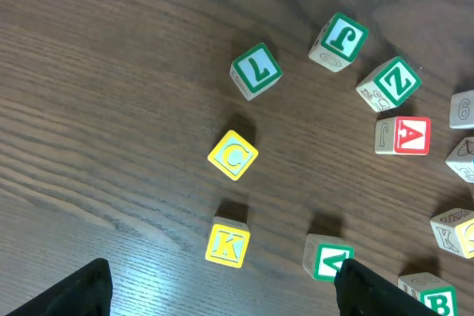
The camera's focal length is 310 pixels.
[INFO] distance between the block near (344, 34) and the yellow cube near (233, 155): 13 cm
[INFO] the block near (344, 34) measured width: 3 cm
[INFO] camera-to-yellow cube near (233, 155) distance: 24 cm
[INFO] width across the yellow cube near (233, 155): 3 cm
